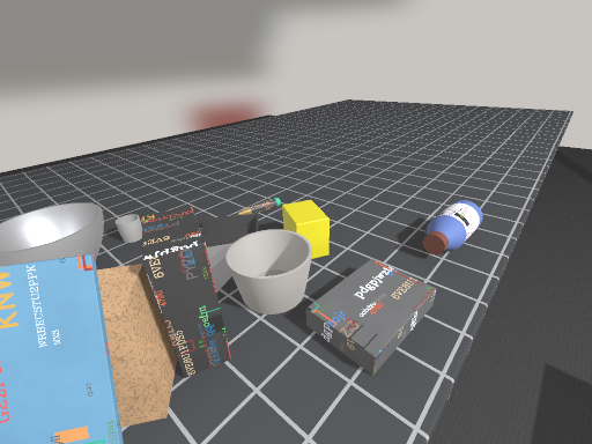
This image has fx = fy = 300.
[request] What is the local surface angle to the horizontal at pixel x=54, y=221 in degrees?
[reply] 71
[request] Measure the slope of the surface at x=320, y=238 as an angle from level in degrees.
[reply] 90
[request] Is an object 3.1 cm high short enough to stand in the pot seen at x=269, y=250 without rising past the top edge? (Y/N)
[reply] Y
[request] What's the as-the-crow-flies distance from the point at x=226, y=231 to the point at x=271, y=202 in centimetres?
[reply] 11.2
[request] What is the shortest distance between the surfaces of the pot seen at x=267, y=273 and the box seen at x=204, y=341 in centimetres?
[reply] 2.3
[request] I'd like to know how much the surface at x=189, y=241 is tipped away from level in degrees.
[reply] 2
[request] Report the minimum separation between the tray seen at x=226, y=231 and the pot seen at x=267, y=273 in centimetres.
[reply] 7.4
